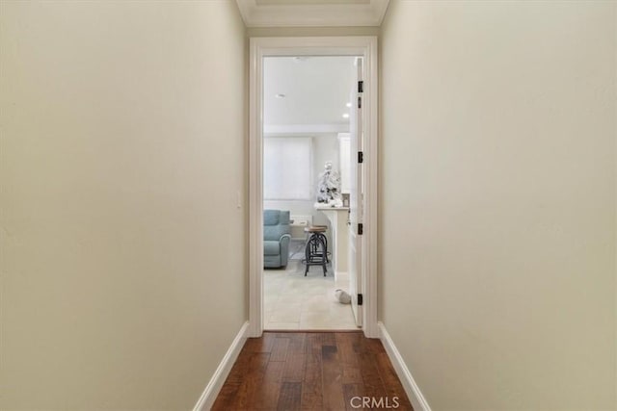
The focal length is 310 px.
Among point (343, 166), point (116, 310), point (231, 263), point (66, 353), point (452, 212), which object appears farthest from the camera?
point (343, 166)

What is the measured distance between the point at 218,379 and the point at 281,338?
2.53 feet

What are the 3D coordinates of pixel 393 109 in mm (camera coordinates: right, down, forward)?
(567, -641, 2031)

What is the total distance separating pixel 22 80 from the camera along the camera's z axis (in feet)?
1.97

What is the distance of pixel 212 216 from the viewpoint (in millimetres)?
1654

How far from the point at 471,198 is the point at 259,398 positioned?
1.53 meters

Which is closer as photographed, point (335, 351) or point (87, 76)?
point (87, 76)

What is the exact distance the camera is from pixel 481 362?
3.19ft

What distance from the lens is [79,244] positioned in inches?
29.0

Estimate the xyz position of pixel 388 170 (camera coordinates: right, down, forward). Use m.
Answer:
(0.57, -0.25, 2.18)

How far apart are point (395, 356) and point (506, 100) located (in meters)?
1.69

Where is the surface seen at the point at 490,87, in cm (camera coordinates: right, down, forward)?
(54, -35, 90)

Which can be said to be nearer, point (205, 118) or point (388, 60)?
point (205, 118)

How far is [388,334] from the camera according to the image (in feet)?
7.18

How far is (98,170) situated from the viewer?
791 millimetres

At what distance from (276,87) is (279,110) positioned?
3.87 feet

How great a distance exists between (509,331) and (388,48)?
6.41 ft

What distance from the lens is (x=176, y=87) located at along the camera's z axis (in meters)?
1.23

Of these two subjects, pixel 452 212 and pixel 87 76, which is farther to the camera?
pixel 452 212

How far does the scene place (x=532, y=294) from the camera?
74 centimetres

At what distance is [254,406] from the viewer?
1638 millimetres

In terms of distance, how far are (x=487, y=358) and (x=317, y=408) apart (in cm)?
104

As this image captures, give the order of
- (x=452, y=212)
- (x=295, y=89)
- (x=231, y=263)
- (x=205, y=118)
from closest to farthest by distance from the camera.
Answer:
(x=452, y=212) < (x=205, y=118) < (x=231, y=263) < (x=295, y=89)
